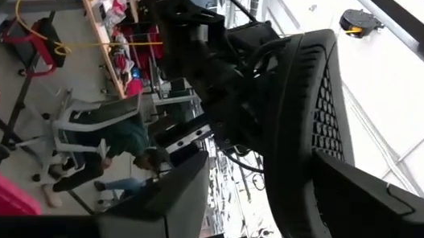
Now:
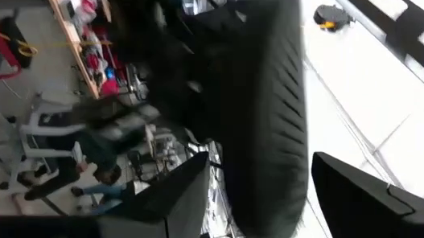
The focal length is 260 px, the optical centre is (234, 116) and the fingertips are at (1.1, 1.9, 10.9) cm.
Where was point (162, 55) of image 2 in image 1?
[208, 73]
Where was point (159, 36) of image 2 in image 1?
[203, 54]
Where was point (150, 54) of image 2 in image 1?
[199, 73]
